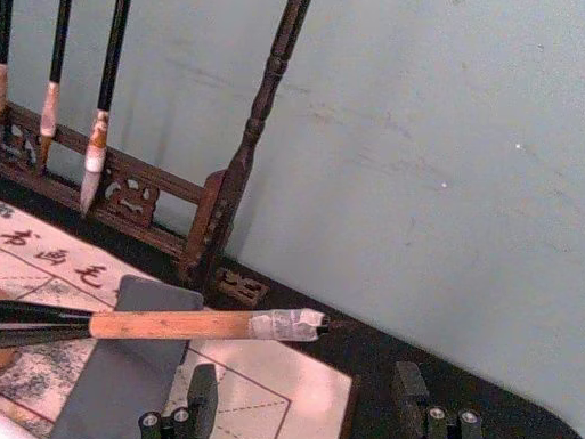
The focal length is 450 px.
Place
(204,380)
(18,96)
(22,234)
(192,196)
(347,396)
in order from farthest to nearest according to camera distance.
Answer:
(18,96)
(22,234)
(347,396)
(192,196)
(204,380)

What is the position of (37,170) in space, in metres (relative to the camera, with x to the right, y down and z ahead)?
(-0.195, -0.037, 0.340)

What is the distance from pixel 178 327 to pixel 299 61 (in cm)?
26.2

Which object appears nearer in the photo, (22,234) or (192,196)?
(192,196)

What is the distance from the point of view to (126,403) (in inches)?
7.58

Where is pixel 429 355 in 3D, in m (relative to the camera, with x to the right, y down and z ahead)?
(0.132, 0.132, 0.431)

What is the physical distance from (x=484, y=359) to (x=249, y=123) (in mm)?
322

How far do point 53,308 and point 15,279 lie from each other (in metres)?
0.138

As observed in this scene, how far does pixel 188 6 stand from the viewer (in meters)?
0.395

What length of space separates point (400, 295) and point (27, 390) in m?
0.314

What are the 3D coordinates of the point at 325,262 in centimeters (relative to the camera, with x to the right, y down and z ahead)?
(3.2, 4.3, 43.9)

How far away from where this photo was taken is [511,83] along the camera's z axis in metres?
0.348

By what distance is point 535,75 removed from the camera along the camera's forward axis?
342mm

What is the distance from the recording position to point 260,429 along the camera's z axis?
283 mm

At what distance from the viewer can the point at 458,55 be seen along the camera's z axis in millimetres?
351

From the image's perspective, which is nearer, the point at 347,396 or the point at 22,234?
the point at 347,396

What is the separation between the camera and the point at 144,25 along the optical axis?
1.348 feet

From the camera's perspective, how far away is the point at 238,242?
0.459m

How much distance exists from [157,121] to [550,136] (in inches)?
13.55

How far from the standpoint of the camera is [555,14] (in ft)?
1.070

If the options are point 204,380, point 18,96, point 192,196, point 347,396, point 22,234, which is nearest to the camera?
point 204,380

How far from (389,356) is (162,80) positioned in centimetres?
33.2

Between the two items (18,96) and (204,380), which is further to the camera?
(18,96)
